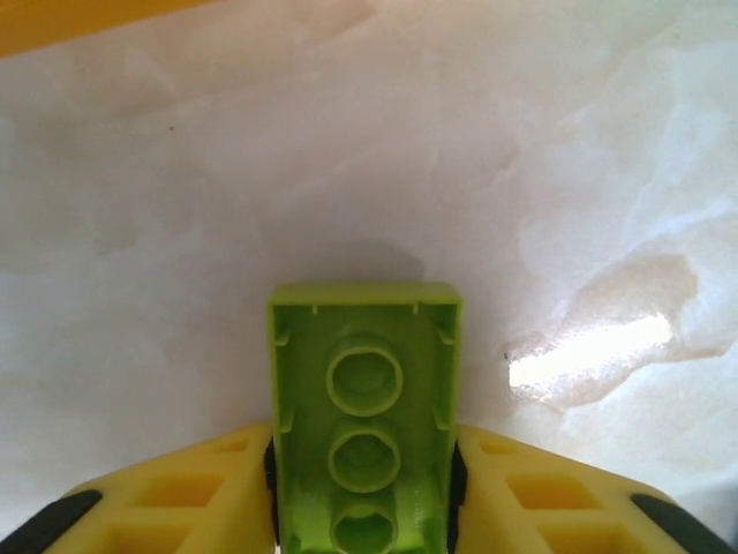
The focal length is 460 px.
farther from lens, the surface at [519, 532] or the surface at [548, 345]: the surface at [548, 345]
the lime green brick located at [366, 369] distance from lens: 8 centimetres
viewer distance to the surface at [263, 162]: 8 centimetres
the surface at [224, 217] camera range: 8 centimetres
the surface at [495, 435] depth value: 8 centimetres
Distance (the lime green brick located at [366, 369], the surface at [519, 532]): 3 centimetres
the surface at [371, 352] camera depth: 8 centimetres
depth to the surface at [353, 477]: 8 centimetres
